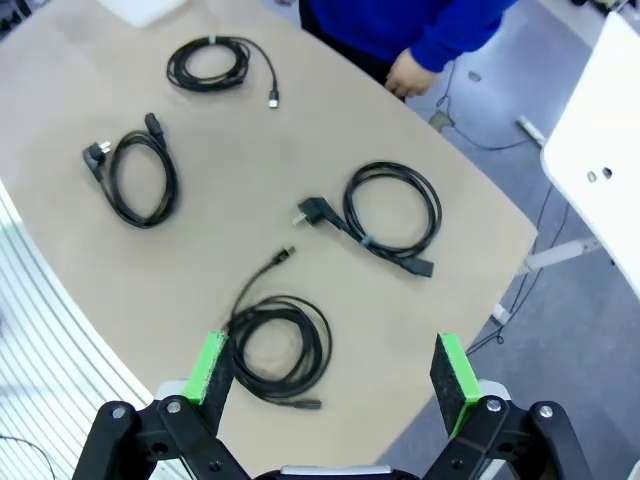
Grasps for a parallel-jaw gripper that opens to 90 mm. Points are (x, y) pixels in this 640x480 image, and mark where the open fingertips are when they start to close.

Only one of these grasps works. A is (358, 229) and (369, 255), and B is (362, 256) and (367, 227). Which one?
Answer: B

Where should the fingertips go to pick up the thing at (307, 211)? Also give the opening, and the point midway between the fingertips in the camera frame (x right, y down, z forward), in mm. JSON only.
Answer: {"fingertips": [[358, 254], [369, 230]], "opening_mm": 40, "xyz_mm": [59, -10, 502]}

